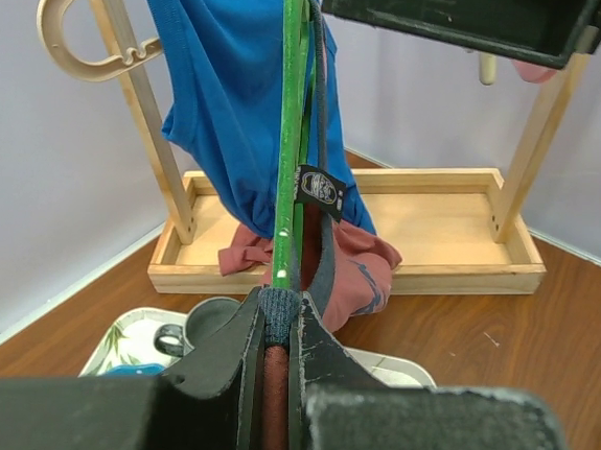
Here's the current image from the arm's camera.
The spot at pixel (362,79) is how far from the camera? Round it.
82 centimetres
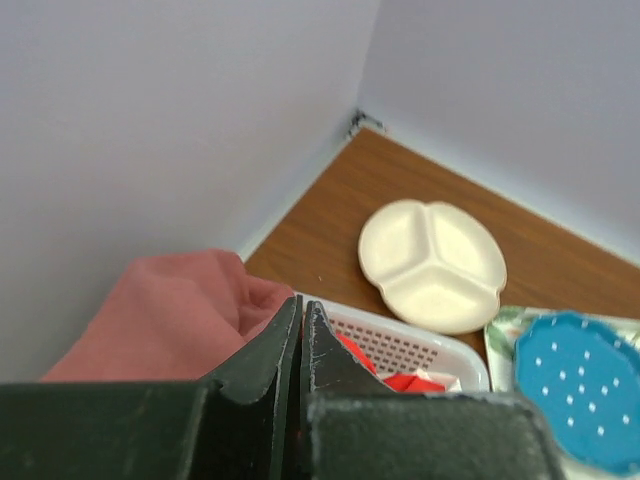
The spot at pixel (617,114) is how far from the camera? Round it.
54 centimetres
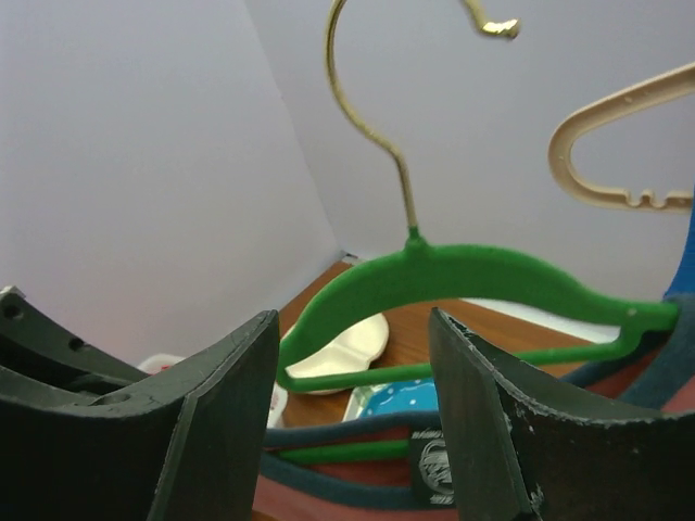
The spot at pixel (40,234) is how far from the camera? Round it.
64 centimetres
